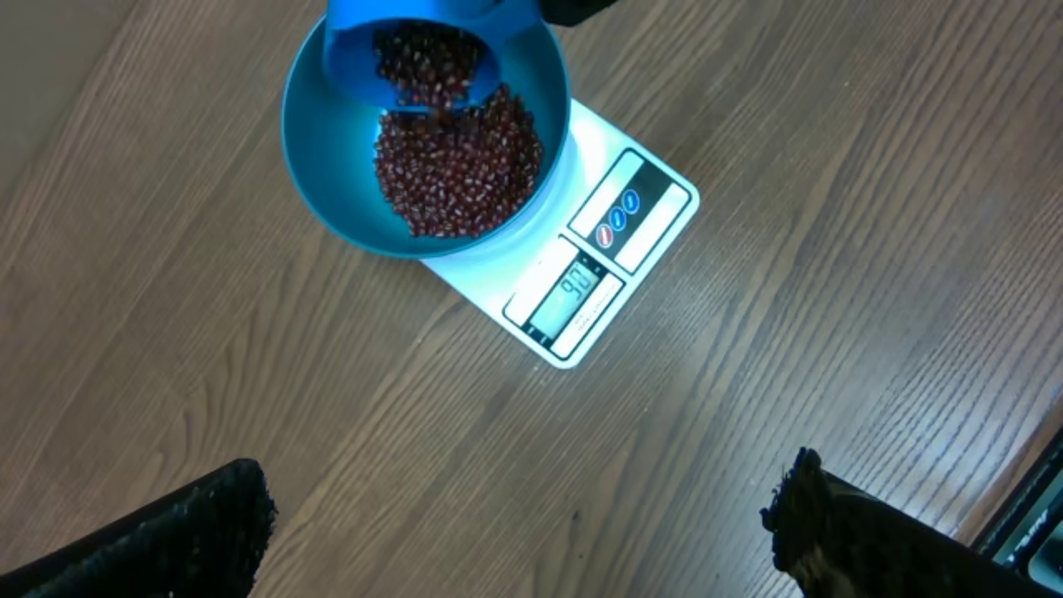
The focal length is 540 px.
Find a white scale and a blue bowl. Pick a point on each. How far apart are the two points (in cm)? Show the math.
White scale: pixel (552, 276), depth ≈ 36.4 cm
Blue bowl: pixel (329, 125), depth ≈ 33.6 cm
Gap in the image plane ≈ 16.8 cm
Depth gap = 36.4 - 33.6 = 2.8 cm
Total distance = sqrt(gap in the image plane^2 + depth gap^2) = sqrt(16.8^2 + 2.8^2) = 17.0 cm
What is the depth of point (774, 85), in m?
0.37
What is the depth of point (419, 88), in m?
0.27
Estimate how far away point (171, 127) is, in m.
0.44
